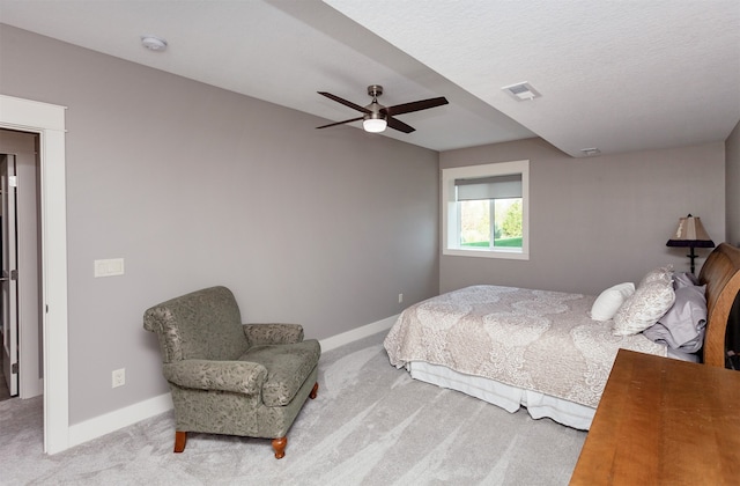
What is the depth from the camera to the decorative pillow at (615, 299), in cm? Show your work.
Edge pixels: (625, 282), (594, 320)
Physical size parallel to the image plane: about 38.8 cm
Apparent size = sqrt((625 - 594)^2 + (320 - 282)^2) = 49 px
Focal length: about 370 px
Distance from the camera = focal length * physical size / apparent size = 370 * 38.8 / 49 = 293.0 cm
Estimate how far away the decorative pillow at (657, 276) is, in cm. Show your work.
Edge pixels: (637, 285), (672, 282)
Physical size parallel to the image plane: about 27.0 cm
Apparent size = sqrt((672 - 637)^2 + (285 - 282)^2) = 35 px
Distance from the camera = focal length * physical size / apparent size = 370 * 27.0 / 35 = 285.4 cm
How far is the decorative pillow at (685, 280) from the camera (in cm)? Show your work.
Edge pixels: (673, 283), (697, 280)
Physical size parallel to the image plane: about 20.4 cm
Apparent size = sqrt((697 - 673)^2 + (283 - 280)^2) = 24 px
Distance from the camera = focal length * physical size / apparent size = 370 * 20.4 / 24 = 314.5 cm
